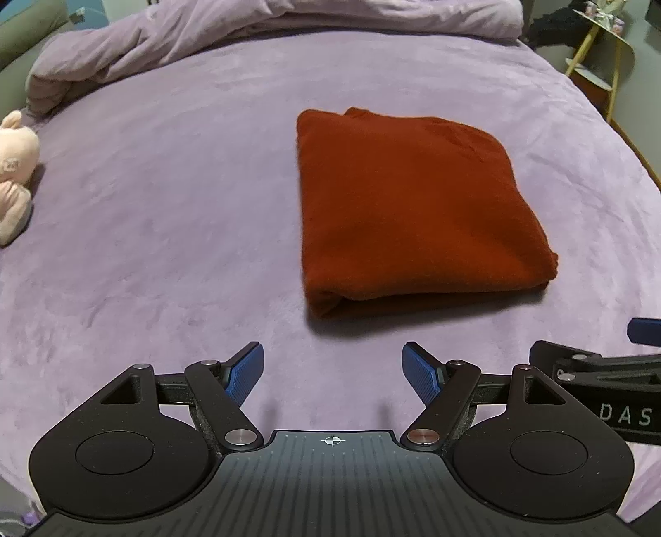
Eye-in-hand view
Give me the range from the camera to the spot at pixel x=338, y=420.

I'd estimate 201 millimetres.

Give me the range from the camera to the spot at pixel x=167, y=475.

I'd estimate 46 millimetres.

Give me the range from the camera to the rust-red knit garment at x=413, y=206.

I'd estimate 227 millimetres.

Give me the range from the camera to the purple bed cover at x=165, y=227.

I'd estimate 303 millimetres.

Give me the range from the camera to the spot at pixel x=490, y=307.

I'd estimate 237 millimetres.

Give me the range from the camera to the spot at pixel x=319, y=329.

I'd estimate 238 millimetres.

